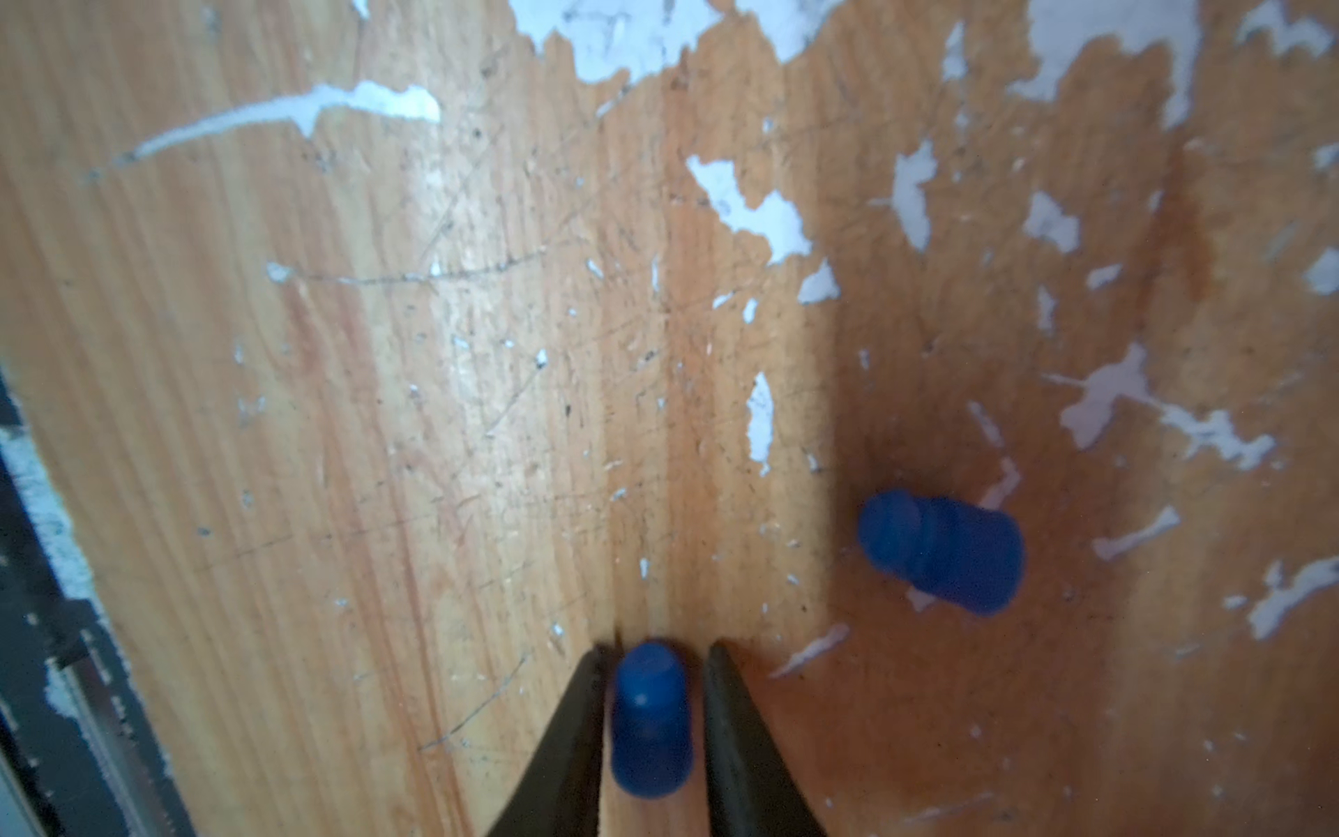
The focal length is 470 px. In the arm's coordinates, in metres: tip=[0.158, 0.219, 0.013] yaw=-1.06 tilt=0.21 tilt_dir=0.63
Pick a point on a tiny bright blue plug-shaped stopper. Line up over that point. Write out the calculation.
Tiny bright blue plug-shaped stopper: at (653, 725)
Where the gripper would land: (658, 675)
Error right in the image ≈ -0.001 m
Error up in the image ≈ 0.000 m
Image right, in the arm's axes = (cos(yaw), sin(yaw)) = (cos(-1.06), sin(-1.06)) = (0.489, -0.872)
Image up, in the arm's axes = (-sin(yaw), cos(yaw)) = (0.872, 0.489)
Move = error right × image right + error up × image up = -0.001 × (0.489, -0.872) + 0.000 × (0.872, 0.489) = (0.000, 0.001) m
New position = tip + move = (0.158, 0.219) + (0.000, 0.001) = (0.158, 0.220) m
Distance to move = √(0.000² + 0.001²) = 0.001 m
Already lined up (within 0.02 m)? 0.001 < 0.02, so yes
